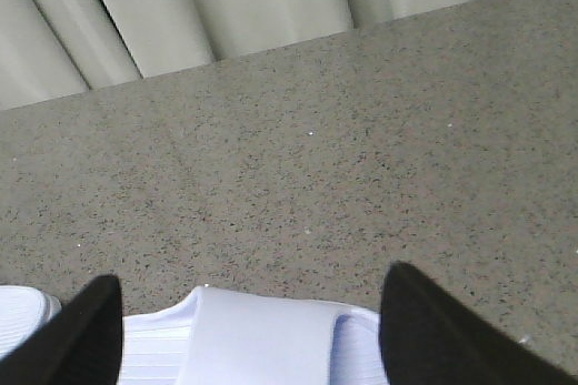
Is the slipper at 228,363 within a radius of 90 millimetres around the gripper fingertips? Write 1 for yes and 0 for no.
0
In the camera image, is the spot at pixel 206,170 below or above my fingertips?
above
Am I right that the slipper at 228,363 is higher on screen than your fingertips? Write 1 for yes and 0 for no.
0
